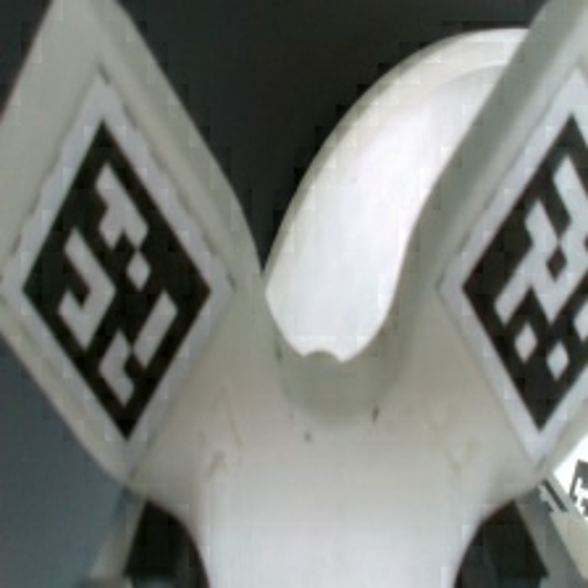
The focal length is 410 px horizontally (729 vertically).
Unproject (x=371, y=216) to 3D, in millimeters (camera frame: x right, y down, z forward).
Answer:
(29, -16, 165)

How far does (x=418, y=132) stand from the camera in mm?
161

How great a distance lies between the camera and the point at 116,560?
0.066m

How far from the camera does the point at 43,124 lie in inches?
2.09

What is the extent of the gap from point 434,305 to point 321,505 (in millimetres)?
27

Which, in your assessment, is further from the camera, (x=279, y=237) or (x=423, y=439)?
(x=279, y=237)

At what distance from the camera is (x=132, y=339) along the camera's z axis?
61 mm

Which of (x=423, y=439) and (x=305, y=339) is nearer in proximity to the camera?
(x=423, y=439)

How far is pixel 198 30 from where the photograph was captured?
15.0 cm

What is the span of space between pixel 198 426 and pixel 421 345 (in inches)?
1.38

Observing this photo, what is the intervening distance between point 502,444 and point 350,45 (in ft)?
0.365

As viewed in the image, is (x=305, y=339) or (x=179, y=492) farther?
(x=305, y=339)

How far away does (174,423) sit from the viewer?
6.5cm

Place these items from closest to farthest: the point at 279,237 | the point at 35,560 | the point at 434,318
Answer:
the point at 434,318 < the point at 279,237 < the point at 35,560

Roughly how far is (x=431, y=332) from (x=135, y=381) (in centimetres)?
4.5

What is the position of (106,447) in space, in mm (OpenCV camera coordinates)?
(-30, 14, 65)

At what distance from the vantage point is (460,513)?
2.77 inches

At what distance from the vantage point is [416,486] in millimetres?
69

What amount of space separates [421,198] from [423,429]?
4.25 inches

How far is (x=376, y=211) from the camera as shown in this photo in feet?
0.540

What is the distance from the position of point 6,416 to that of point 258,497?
0.147m

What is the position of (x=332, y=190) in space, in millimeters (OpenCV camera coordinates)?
(13, -21, 159)

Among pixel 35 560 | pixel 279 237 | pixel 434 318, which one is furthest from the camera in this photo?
pixel 35 560
